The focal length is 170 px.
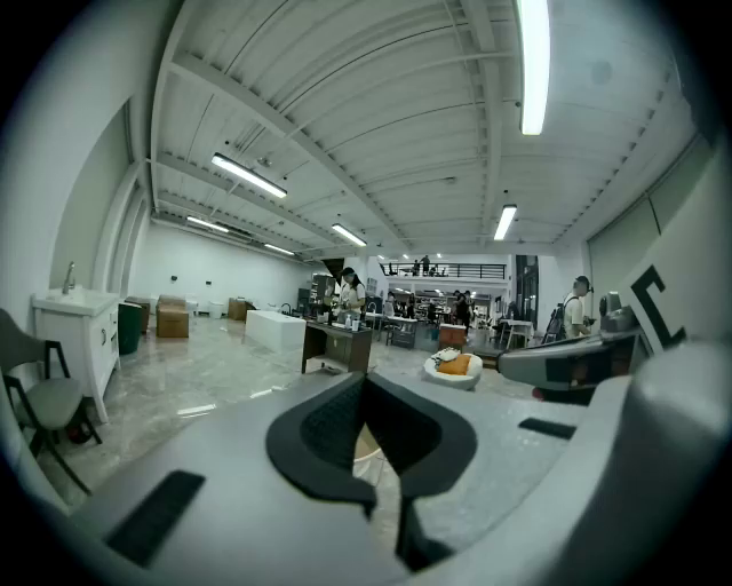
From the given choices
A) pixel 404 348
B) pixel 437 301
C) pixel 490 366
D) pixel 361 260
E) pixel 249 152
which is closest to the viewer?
pixel 249 152

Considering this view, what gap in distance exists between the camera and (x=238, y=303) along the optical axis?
462.1 cm

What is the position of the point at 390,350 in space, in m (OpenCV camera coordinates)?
(0.595, 1.504, 3.921)

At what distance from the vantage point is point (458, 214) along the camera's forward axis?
9.513 ft

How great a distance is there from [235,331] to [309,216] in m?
3.24

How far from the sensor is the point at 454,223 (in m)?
3.27

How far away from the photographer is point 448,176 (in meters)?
2.00

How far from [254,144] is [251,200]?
137.9 cm

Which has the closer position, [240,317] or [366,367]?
[366,367]

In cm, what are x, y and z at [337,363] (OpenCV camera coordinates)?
(-37.2, 102.7, 219.8)

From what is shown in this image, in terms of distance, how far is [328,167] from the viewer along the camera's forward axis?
1.92 m

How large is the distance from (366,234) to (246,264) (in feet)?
13.87

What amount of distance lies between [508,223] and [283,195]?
3555 mm

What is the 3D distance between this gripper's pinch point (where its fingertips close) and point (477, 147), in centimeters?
243.5

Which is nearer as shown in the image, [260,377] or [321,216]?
[260,377]

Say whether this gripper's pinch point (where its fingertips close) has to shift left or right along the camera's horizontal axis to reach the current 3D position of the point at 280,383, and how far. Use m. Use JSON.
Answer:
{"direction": "left", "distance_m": 0.995}

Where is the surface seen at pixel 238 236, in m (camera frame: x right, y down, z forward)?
(-3.959, -1.600, 4.538)

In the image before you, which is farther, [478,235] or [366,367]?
[478,235]

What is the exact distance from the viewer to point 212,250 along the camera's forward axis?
165.48 inches

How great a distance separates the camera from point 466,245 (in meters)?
4.08

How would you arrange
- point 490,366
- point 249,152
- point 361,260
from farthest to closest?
point 361,260, point 490,366, point 249,152

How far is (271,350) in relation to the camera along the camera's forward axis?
9.065ft

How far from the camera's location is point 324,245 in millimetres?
5422

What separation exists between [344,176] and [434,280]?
496.2 centimetres

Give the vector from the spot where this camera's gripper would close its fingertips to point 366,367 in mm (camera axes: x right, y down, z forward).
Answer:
(6, 1004, 2025)

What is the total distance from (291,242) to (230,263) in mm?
2164

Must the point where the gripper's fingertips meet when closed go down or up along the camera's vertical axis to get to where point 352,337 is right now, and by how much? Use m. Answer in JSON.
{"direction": "down", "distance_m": 0.484}
